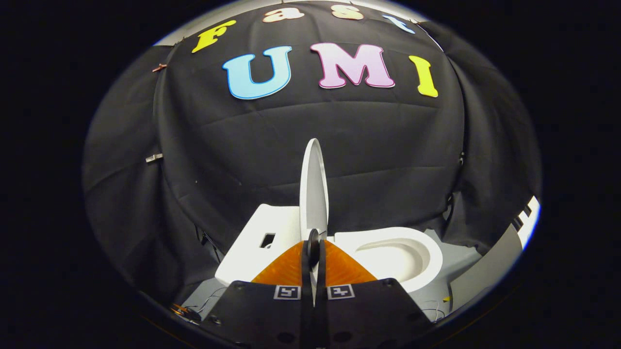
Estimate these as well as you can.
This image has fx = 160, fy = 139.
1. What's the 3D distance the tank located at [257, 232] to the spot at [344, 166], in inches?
Best guess: 20.3 inches.
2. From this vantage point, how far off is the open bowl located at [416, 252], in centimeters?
Somewhere near 47.6 centimeters.
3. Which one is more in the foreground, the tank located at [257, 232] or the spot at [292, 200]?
The tank located at [257, 232] is closer.
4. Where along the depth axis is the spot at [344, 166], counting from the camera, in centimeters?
The camera is 74.1 centimeters from the spot at [344, 166].
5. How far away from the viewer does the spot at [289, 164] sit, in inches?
The spot at [289, 164] sits about 28.4 inches away.
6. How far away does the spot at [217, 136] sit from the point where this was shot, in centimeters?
Roughly 62.5 centimeters.
